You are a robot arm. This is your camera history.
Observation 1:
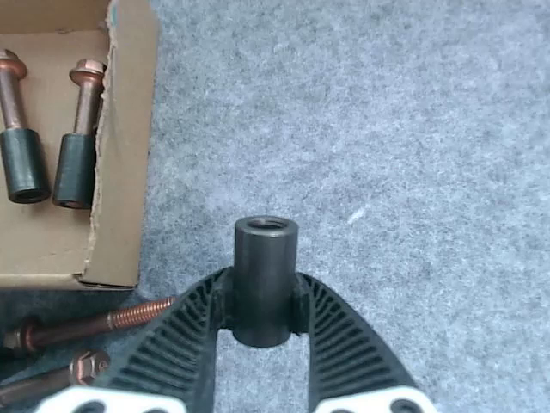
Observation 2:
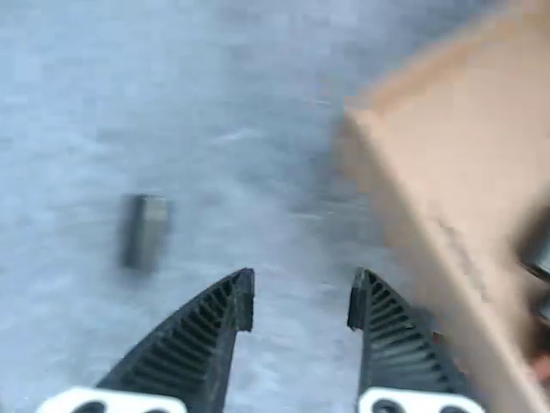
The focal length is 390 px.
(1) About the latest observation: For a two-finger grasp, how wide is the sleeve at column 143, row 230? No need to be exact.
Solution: about 1 inch
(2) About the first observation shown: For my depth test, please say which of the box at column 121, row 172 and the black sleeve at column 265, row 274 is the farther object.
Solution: the box
